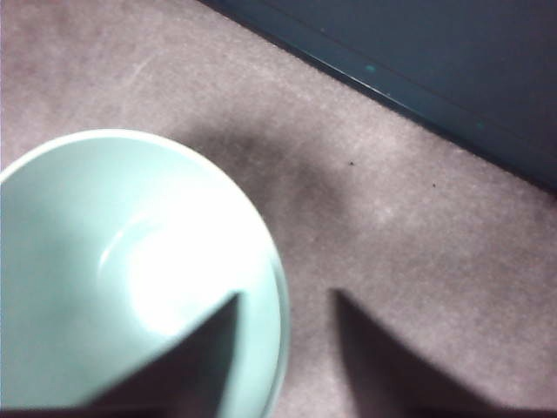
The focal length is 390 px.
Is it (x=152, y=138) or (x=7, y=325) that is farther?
(x=7, y=325)

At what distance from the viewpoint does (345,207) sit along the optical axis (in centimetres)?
16.7

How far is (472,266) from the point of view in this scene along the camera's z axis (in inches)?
6.16

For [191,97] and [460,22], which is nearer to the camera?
[460,22]

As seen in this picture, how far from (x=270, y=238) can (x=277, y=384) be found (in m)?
0.043

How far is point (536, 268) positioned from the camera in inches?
6.00

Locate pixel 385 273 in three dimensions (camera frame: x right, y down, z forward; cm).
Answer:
(4.1, 2.7, 16.2)

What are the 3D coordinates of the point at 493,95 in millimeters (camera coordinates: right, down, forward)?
(82, -44, 156)

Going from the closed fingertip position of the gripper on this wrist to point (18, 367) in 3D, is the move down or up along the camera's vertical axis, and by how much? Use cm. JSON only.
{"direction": "down", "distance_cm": 2.9}

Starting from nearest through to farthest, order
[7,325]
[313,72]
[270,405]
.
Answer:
[270,405], [7,325], [313,72]

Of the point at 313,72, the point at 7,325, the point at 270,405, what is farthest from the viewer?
the point at 313,72

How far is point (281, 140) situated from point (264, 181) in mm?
20

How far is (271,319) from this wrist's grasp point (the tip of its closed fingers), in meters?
0.013

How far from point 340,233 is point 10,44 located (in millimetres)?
194

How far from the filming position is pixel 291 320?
16.8cm

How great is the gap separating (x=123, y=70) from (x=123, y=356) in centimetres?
13.1

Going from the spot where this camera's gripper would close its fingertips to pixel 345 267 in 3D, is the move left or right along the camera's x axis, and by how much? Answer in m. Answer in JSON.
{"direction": "right", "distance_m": 0.024}

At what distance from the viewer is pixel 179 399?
6.9cm

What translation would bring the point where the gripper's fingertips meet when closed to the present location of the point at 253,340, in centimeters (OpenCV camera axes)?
(-1.2, 1.6, 1.4)

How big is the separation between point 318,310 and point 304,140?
0.241ft

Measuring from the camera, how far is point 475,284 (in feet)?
0.511

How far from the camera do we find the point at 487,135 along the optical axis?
15.3 centimetres

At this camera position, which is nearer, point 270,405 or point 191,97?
point 270,405

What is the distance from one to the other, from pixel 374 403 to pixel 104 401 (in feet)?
0.165

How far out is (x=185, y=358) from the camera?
0.082 metres

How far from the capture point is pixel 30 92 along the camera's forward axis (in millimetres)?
197

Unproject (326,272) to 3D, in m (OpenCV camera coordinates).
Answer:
(0.017, 0.027, 0.166)
